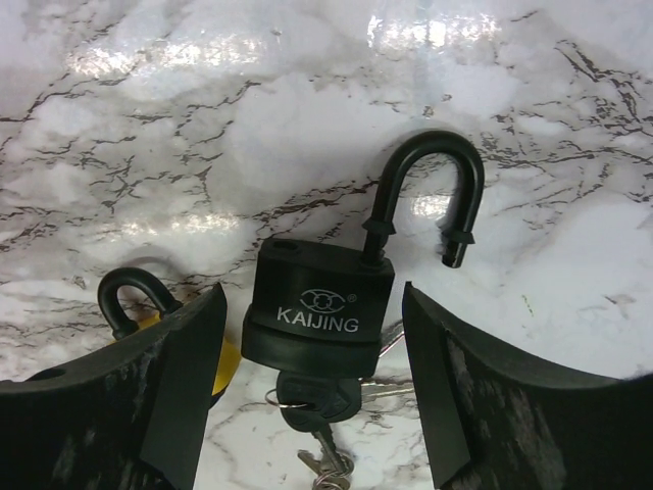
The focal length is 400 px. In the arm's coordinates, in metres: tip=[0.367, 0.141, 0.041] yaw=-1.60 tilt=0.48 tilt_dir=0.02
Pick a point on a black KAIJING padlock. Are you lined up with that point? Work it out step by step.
Black KAIJING padlock: at (313, 319)
Going straight down, the gripper lands at: (312, 299)
Error right in the image ≈ 0.000 m
Error up in the image ≈ -0.008 m
Image right, in the arm's axes = (cos(yaw), sin(yaw)) = (cos(-1.60), sin(-1.60)) = (-0.029, -1.000)
Image up, in the arm's axes = (-sin(yaw), cos(yaw)) = (1.000, -0.029)
Move = error right * image right + error up * image up = 0.000 * (-0.029, -1.000) + (-0.008) * (1.000, -0.029) = (-0.008, 0.000) m
New position = tip + move = (0.367, 0.141) + (-0.008, 0.000) = (0.359, 0.141) m
Length of the move = sqrt((-0.008)^2 + 0.000^2) = 0.008 m
Lined up (within 0.02 m)? 0.008 < 0.02, so yes
